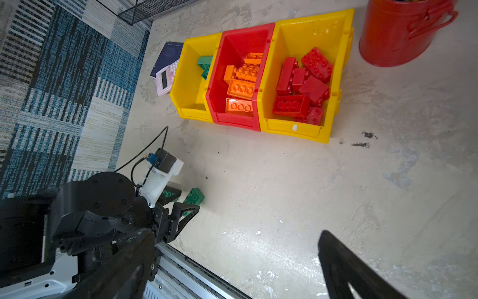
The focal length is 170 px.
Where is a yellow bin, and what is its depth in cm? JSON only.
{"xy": [324, 31], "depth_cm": 28.0}
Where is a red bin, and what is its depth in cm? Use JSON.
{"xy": [402, 25], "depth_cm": 20.6}
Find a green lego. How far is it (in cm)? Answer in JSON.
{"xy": [195, 197], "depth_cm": 39.7}
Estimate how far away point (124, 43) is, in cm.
68.4
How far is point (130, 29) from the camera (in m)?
0.697
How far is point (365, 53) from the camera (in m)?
0.280
